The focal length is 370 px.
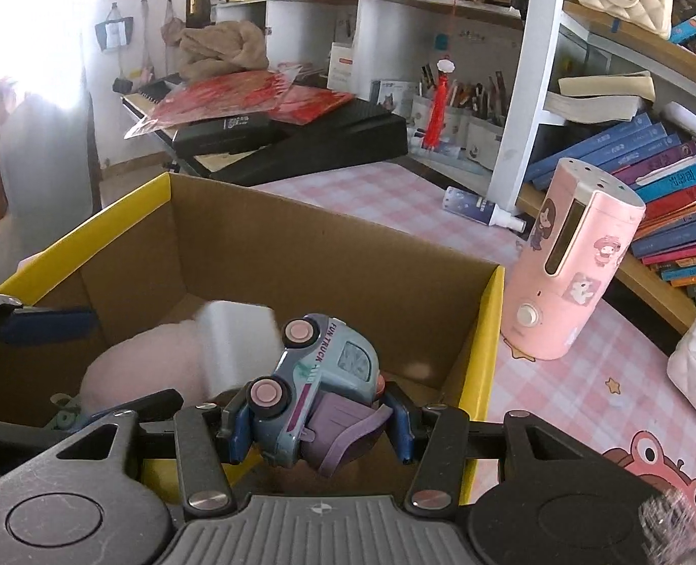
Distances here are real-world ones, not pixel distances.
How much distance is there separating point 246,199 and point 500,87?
61.5cm

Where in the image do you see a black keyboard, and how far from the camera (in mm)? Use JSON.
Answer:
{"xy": [308, 136], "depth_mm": 562}

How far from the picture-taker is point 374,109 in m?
0.643

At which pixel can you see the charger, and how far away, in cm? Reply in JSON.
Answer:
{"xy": [232, 349], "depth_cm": 17.7}

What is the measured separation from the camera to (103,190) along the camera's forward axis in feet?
6.377

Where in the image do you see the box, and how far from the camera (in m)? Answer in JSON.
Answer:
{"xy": [313, 258], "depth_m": 0.239}

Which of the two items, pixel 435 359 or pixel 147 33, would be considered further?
pixel 147 33

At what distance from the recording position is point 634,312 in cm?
38.3

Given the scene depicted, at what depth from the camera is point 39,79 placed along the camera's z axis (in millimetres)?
1428

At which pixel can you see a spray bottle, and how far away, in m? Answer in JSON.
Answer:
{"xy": [480, 207], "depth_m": 0.472}

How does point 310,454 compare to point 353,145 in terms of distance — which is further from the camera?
point 353,145

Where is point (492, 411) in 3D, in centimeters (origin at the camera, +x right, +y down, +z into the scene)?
(11.1, 9.6, 26.0)

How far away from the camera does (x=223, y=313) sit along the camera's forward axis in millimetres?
185

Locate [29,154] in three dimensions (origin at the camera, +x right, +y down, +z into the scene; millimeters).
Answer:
(-949, -409, 792)

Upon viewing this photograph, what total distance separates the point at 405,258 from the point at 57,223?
3.714 ft

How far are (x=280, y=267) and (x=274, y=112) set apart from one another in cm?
46.1

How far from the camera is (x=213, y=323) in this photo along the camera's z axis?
0.604 ft

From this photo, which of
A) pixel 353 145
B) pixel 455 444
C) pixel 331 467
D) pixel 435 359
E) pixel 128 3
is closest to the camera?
pixel 455 444

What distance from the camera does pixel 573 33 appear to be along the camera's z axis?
364mm

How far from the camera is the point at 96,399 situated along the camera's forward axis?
0.509 ft

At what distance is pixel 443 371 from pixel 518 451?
0.186 m

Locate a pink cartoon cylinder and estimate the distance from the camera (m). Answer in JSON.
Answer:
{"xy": [571, 278], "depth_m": 0.253}
